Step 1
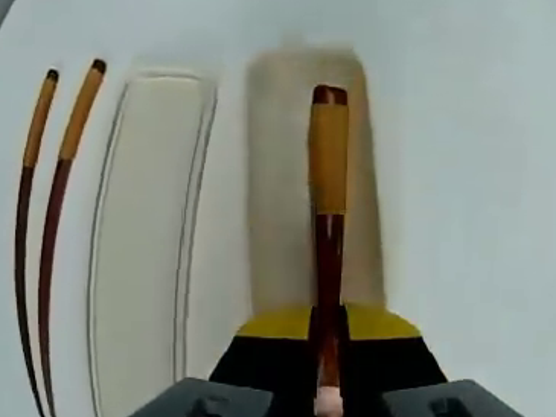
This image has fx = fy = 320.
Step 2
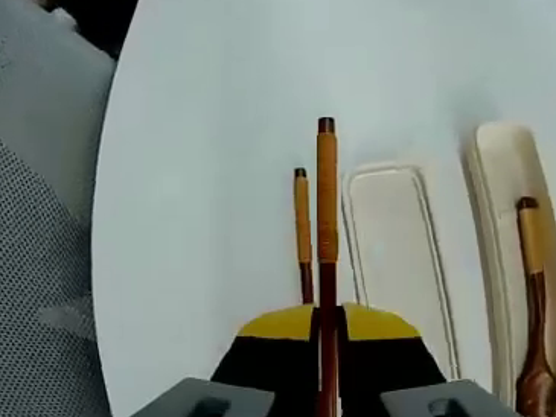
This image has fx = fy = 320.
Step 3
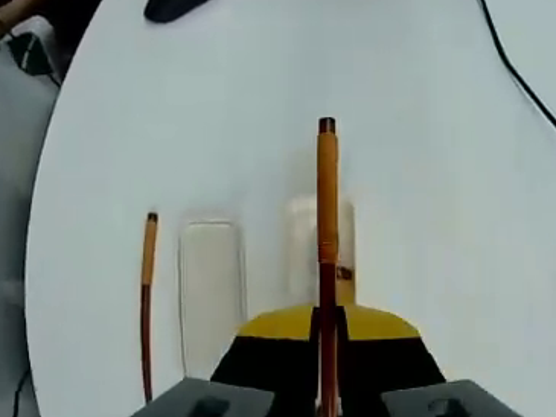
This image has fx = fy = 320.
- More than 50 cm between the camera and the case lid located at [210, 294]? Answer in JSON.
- {"result": false}
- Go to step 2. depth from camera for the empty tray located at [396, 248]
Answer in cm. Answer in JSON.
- {"result_cm": 18.8}
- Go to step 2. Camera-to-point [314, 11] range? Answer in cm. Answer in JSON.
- {"result_cm": 25.3}
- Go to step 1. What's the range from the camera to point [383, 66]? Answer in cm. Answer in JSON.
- {"result_cm": 14.8}
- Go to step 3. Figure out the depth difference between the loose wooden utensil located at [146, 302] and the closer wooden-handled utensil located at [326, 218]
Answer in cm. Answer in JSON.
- {"result_cm": 11.7}
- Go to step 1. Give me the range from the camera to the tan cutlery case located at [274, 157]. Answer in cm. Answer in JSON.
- {"result_cm": 14.4}
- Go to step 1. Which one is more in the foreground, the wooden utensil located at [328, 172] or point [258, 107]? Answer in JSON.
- {"result": "wooden utensil located at [328, 172]"}
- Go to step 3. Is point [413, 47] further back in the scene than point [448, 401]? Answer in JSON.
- {"result": true}
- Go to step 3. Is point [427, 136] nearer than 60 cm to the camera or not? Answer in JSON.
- {"result": true}
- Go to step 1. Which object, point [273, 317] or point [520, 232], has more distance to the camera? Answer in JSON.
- {"result": "point [520, 232]"}
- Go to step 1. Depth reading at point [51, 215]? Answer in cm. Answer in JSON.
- {"result_cm": 14.7}
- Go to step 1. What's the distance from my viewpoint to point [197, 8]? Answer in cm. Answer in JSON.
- {"result_cm": 15.9}
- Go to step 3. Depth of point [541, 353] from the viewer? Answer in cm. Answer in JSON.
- {"result_cm": 20.1}
